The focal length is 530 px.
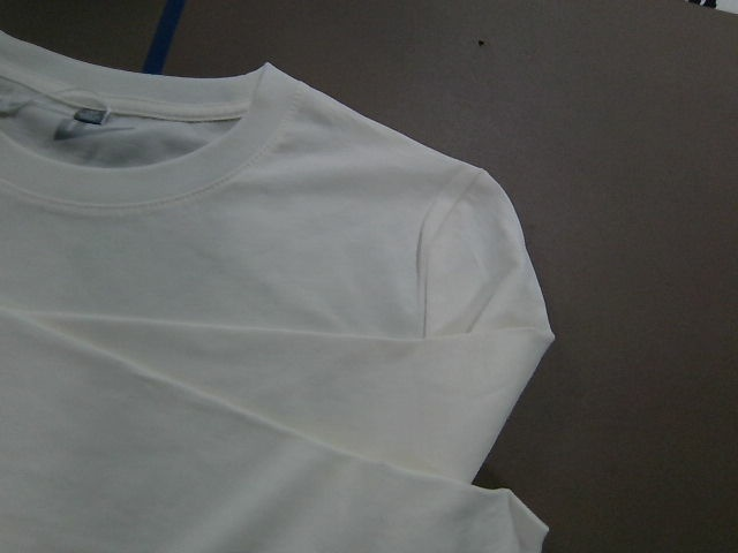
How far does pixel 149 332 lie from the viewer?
25.5cm

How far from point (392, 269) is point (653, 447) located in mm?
163

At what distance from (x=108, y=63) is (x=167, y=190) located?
0.086 metres

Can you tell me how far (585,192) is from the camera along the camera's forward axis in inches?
12.40

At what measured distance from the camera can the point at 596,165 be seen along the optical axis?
0.322m

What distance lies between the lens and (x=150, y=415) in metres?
0.244

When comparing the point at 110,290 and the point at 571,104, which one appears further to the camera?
the point at 571,104

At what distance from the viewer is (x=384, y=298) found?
0.277m

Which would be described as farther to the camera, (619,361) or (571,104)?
(571,104)

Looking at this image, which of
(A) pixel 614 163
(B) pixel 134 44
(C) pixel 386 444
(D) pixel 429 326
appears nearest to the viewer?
(C) pixel 386 444

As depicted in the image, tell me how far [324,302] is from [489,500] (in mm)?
124

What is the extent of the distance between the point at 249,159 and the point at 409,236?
9.7 centimetres

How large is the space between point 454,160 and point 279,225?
10.8 centimetres

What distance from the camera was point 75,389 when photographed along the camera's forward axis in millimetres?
242

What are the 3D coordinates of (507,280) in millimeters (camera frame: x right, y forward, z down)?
(75, 290, 3)

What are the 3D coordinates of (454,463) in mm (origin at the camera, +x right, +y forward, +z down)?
(41, 257, 91)

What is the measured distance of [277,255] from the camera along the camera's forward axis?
0.276m

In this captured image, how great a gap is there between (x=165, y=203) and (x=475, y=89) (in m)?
0.194

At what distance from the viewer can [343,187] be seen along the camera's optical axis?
293mm

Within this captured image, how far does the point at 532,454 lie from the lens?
264 mm

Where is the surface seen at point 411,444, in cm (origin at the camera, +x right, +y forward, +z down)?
(2.0, 25.7, 8.2)

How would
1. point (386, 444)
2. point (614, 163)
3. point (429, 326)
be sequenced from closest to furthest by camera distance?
point (386, 444) → point (429, 326) → point (614, 163)
